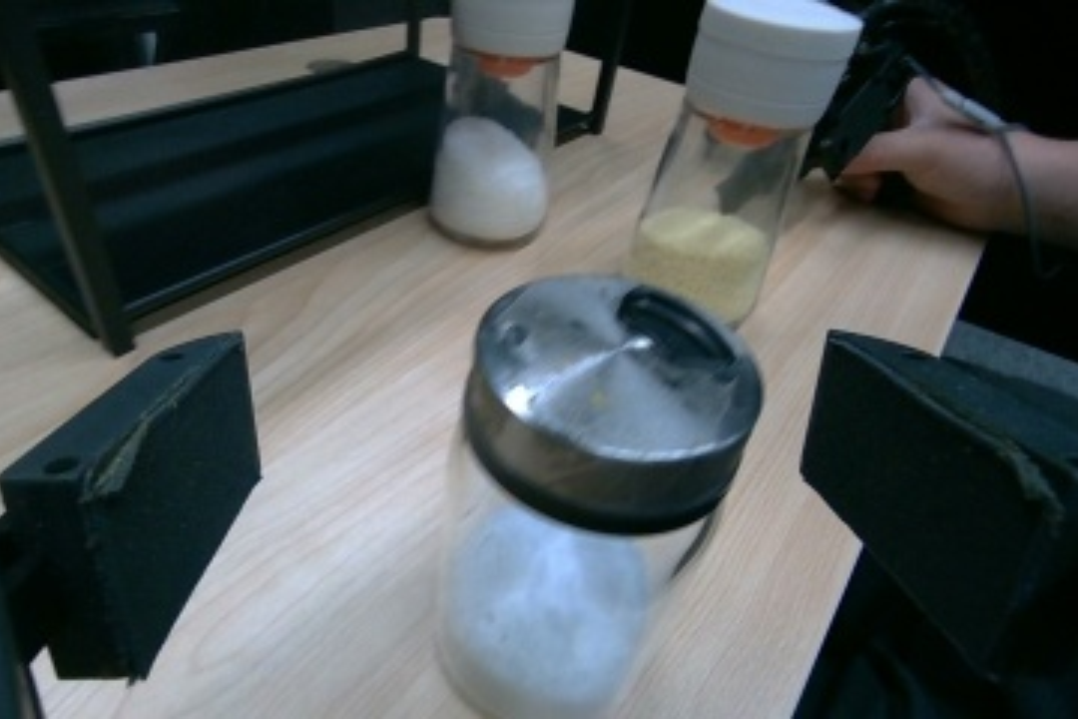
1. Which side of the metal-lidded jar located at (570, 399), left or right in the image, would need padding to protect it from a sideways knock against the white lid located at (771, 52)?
right
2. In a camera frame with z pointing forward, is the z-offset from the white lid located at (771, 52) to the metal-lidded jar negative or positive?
negative
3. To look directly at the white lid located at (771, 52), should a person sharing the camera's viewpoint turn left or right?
right
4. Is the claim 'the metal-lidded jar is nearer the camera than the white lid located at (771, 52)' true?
yes
